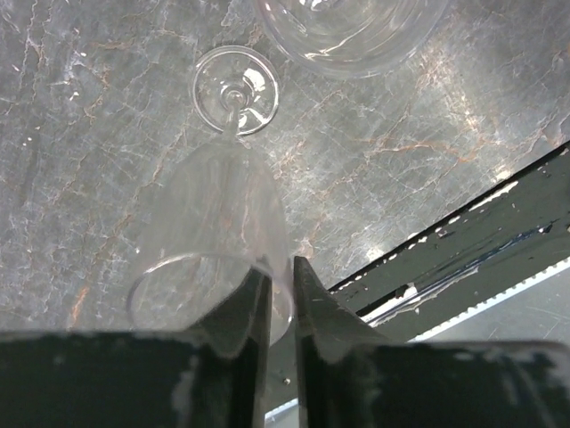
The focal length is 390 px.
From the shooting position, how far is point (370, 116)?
1.001 ft

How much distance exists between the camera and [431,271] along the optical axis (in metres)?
0.385

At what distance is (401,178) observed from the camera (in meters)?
0.334

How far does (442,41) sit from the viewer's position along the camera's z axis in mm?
276

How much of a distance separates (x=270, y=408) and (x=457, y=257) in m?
0.315

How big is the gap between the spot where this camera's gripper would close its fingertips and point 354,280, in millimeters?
260

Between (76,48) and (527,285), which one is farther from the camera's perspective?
(527,285)

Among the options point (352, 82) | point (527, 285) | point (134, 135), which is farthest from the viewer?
point (527, 285)

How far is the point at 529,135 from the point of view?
31.3 cm

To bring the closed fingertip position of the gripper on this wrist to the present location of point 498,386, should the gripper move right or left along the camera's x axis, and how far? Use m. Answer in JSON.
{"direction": "right", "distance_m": 0.017}

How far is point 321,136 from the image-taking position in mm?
314

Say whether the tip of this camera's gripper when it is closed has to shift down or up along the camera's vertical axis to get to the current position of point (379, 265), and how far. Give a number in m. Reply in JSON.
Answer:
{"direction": "down", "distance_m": 0.032}

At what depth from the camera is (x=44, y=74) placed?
0.289m

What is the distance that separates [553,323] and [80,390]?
0.516m

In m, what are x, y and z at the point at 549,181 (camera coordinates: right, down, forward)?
(0.232, -0.029, 0.333)

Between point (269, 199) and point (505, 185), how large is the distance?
0.210m

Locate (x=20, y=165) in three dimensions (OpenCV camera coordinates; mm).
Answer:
(-225, -41, 328)

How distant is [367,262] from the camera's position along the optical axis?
38.2cm

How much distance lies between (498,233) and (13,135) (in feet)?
1.426

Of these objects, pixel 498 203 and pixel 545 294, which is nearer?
pixel 498 203

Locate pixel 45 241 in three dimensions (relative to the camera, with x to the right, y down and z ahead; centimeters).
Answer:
(-23.0, 2.6, 37.0)

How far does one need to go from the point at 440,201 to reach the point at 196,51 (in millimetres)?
240

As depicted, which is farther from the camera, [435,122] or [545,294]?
[545,294]

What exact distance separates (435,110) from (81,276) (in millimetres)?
370

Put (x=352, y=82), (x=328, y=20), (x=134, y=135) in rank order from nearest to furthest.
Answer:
(x=328, y=20) → (x=352, y=82) → (x=134, y=135)

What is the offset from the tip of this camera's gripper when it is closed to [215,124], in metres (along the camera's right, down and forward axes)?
(-0.055, -0.091, 0.160)

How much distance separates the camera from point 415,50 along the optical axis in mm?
279
